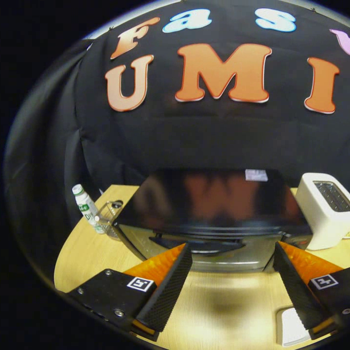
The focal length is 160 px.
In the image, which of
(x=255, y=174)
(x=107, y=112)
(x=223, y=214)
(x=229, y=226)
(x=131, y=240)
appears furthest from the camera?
(x=107, y=112)

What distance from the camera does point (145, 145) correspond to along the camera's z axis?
720 mm

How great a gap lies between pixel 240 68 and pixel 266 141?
0.342 m

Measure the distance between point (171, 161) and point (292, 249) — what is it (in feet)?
2.130

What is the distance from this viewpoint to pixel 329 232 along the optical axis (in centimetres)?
19.8

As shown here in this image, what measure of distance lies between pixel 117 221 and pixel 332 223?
1.348 feet

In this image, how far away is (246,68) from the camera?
39.7 cm

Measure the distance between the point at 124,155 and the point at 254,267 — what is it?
2.568 feet

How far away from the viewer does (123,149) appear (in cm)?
79.4

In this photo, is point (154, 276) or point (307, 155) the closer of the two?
point (154, 276)

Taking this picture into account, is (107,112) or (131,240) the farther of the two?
(107,112)

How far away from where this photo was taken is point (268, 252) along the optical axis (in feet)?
0.631

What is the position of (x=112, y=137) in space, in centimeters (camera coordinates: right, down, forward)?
(-34.2, -22.0, 77.9)

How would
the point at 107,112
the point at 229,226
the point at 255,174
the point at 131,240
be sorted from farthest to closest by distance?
1. the point at 107,112
2. the point at 255,174
3. the point at 131,240
4. the point at 229,226

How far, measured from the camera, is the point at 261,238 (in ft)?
0.568

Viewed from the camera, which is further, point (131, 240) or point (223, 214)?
point (131, 240)

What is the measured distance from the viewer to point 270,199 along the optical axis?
227 mm

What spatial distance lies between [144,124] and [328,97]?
776mm

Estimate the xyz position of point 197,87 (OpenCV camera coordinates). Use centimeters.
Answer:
(5.1, -36.3, 49.8)

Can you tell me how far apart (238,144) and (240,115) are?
0.132m

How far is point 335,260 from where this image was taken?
18.5 centimetres

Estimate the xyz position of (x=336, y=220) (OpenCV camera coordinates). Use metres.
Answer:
(0.304, 0.104, 0.175)

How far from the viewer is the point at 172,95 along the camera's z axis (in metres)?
0.549
